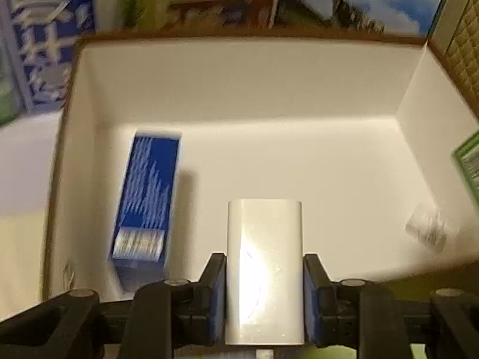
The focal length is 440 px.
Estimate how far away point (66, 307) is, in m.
0.085
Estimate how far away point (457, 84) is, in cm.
38.1
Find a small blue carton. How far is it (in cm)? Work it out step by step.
Location: (149, 207)
Edge pixels: (117, 210), (170, 215)
Size in pixels = √((170 - 117)² + (215 - 210)²) = 53 px
Physical size ≈ 3.8 cm
Distance from the camera = focal length · physical size / size in pixels = 440 · 3.8 / 53 = 31.5 cm
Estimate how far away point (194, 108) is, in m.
0.431
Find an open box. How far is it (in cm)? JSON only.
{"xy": [242, 90], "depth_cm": 42.5}
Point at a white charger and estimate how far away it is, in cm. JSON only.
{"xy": [263, 271], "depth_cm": 13.5}
